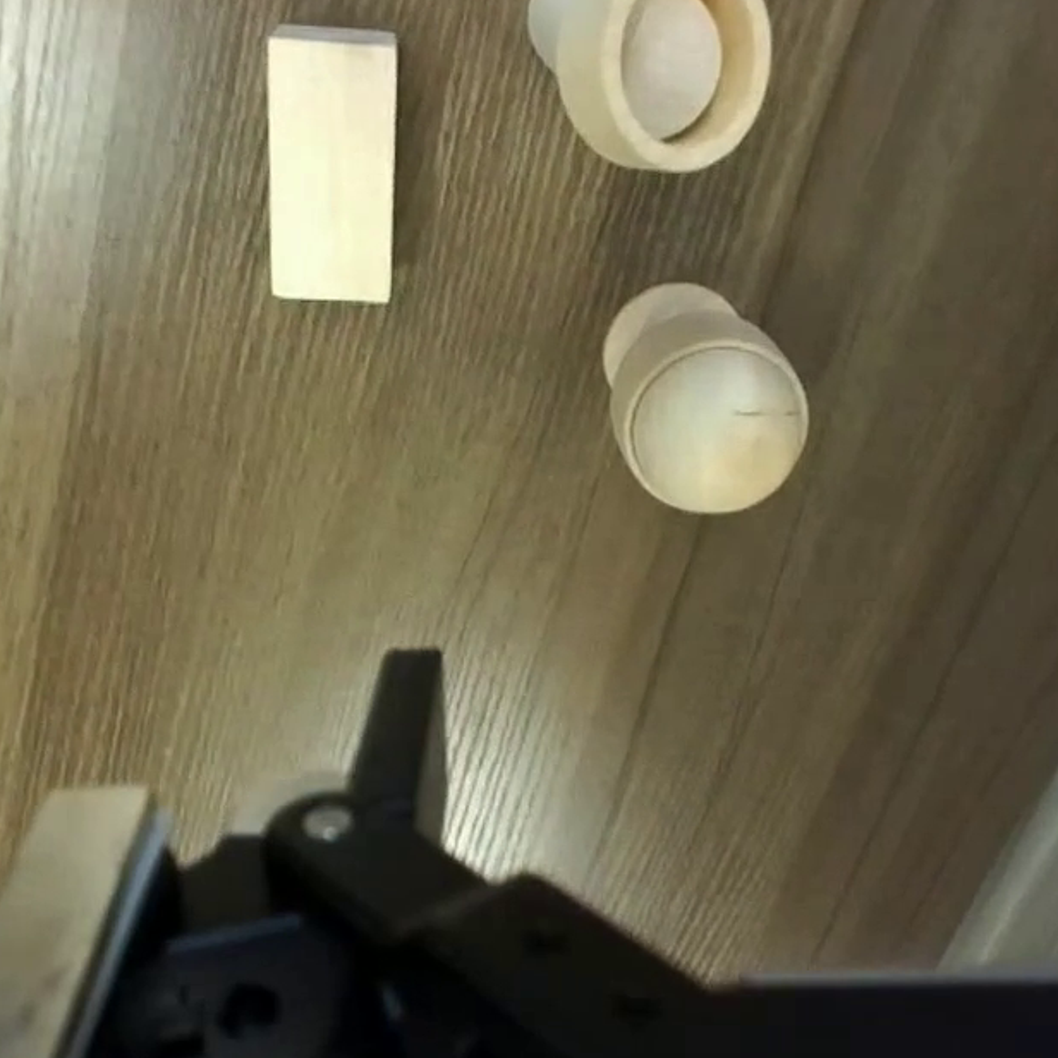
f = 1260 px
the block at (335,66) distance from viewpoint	28.9 cm
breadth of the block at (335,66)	2.9 cm
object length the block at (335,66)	6.3 cm
